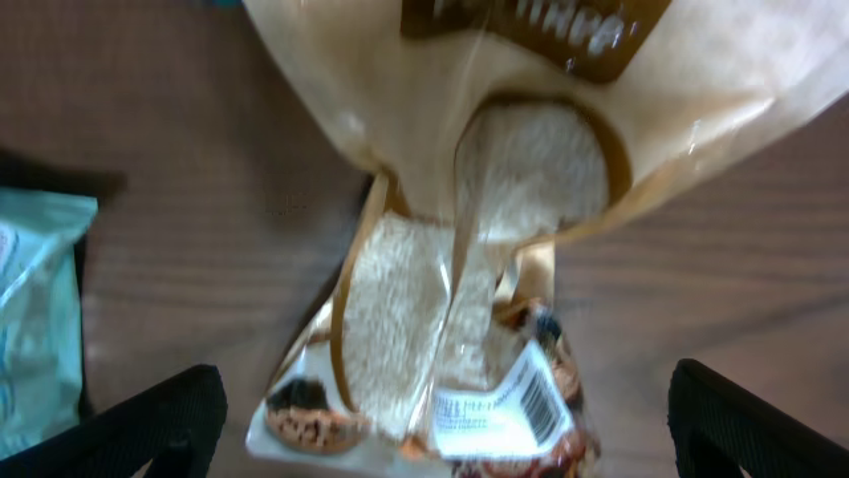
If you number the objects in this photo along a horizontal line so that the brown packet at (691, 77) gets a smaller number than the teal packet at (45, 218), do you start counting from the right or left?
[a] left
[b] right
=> [b]
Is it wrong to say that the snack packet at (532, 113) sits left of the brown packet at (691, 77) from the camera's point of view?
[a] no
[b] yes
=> [a]
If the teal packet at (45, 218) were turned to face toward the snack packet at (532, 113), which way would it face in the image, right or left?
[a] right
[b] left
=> [a]
